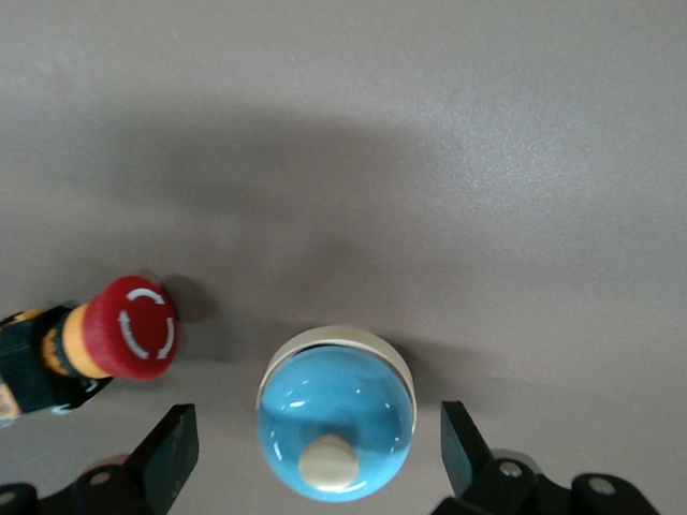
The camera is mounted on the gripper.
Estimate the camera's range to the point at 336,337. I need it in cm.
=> 16.2 cm
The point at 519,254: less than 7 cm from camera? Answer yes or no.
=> no
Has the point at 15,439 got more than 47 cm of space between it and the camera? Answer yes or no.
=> no
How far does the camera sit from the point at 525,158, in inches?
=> 5.9 in
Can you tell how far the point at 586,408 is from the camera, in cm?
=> 17.1 cm
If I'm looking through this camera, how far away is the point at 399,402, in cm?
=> 14.5 cm
